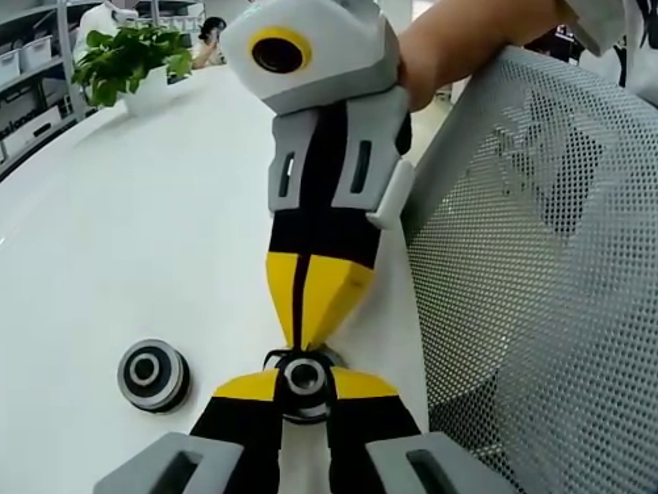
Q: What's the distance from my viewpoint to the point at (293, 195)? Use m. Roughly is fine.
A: 0.14 m.
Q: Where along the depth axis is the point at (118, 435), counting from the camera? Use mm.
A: 97 mm.
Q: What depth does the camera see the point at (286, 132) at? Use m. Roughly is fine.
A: 0.15 m.
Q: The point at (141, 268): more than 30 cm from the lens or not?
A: No.
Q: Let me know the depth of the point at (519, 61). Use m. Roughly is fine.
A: 0.15 m.
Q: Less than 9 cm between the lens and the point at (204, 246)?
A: No.
